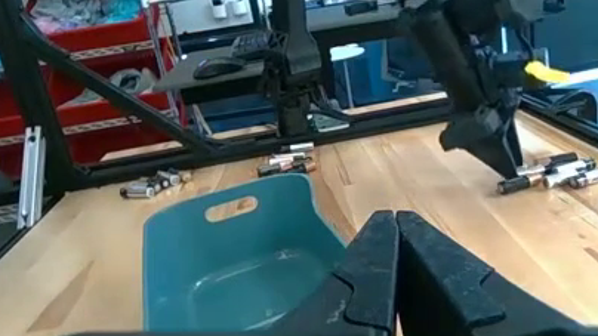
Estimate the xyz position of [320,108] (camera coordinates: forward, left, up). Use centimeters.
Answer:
(79.1, -3.7, 9.8)

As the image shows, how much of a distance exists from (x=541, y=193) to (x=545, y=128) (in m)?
0.210

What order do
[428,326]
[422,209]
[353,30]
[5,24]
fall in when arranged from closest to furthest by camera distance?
[428,326] → [422,209] → [5,24] → [353,30]

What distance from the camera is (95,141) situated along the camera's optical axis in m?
1.543

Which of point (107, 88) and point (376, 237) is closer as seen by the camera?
point (376, 237)

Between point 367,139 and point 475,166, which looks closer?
point 475,166

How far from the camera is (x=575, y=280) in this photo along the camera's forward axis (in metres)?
0.351

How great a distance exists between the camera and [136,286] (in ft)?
1.559

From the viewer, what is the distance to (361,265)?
7.7 centimetres

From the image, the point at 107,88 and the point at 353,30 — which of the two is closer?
the point at 107,88

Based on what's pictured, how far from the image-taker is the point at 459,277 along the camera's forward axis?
7.1 centimetres

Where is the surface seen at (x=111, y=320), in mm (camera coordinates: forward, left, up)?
(429, 157, -128)

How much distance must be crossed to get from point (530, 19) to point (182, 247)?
0.371 meters

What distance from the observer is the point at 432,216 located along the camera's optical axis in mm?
487

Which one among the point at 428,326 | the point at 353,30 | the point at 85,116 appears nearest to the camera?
the point at 428,326

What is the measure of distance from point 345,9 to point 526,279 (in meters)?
1.043

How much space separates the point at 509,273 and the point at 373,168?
282mm

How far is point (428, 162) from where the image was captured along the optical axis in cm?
62.3

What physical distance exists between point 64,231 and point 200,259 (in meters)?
0.296

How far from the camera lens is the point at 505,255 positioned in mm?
399

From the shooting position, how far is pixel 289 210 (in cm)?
43.4

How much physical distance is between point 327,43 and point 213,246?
0.833m

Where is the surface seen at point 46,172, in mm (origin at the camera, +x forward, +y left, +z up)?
(749, 368, -6)
